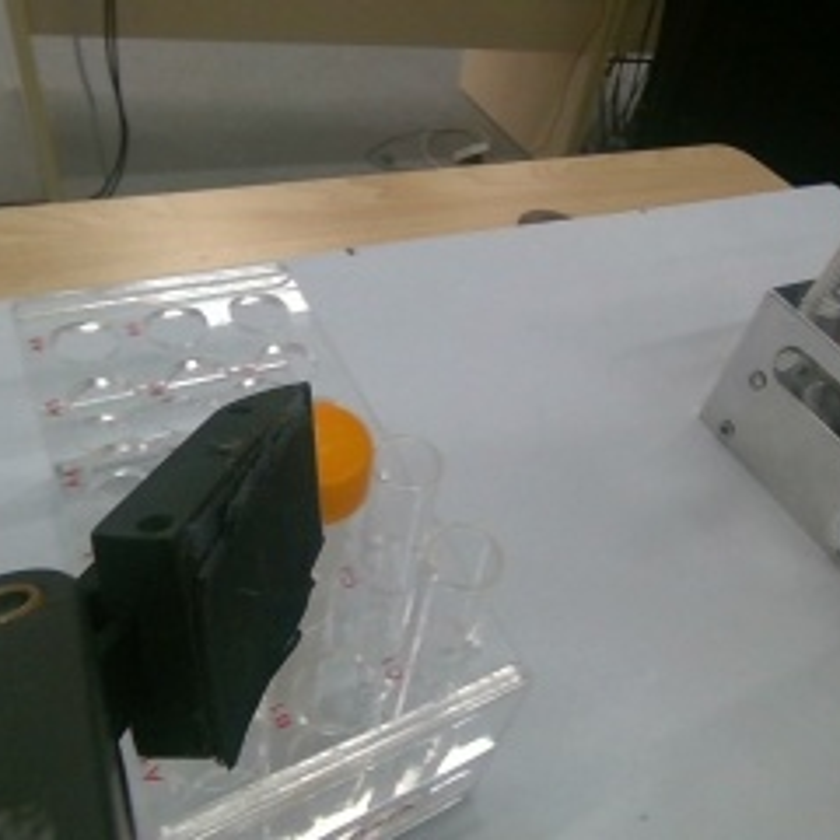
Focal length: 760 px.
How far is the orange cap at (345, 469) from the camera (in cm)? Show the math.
Physical size ~ 1.9 cm
Endpoints: (340, 409), (350, 513)
Size in pixels = sqrt((350 - 340)**2 + (513 - 409)**2) = 104 px
Depth = focal length * physical size / size in pixels = 760 * 1.9 / 104 = 13.9 cm
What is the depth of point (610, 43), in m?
1.711
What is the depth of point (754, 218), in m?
0.513
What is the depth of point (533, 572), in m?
0.271
